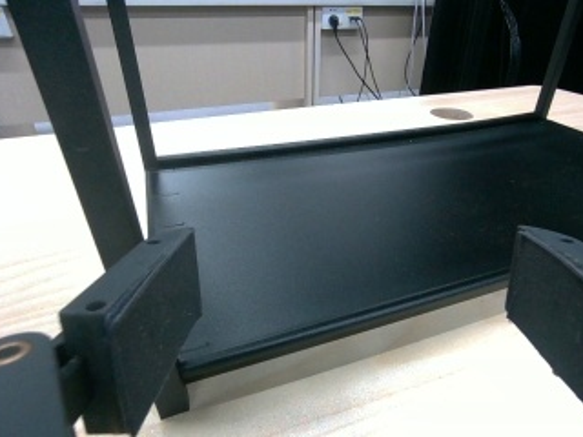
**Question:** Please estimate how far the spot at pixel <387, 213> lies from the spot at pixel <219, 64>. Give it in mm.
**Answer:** 1271 mm

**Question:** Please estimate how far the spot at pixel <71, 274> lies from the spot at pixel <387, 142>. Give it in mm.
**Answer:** 214 mm

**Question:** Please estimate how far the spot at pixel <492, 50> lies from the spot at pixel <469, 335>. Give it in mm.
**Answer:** 1308 mm

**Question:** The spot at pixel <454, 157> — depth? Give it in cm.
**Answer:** 26.1 cm

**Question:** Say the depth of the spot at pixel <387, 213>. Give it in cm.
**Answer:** 20.2 cm

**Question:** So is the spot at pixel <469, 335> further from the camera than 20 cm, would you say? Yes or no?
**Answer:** no

